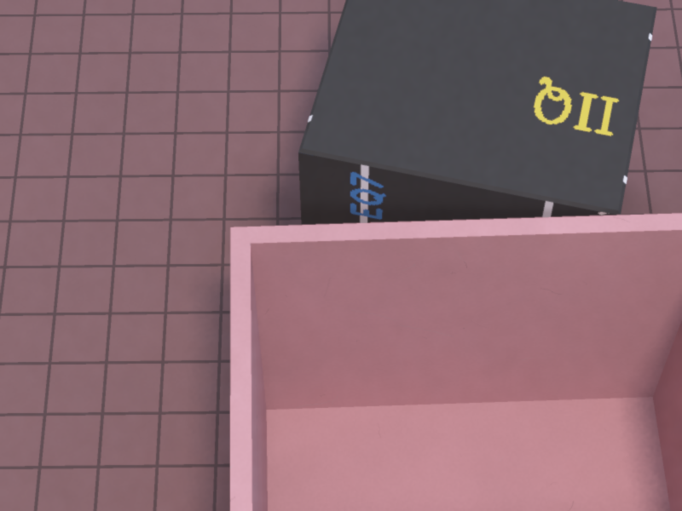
1. Between the box at [475, 111] and point [14, 317], what's closest to the camera?
box at [475, 111]
2. Point [336, 14] or point [393, 312], which one's closer?
point [393, 312]
3. Looking at this photo, what's the depth of point [379, 460], in centimeters? Number only.
42.2
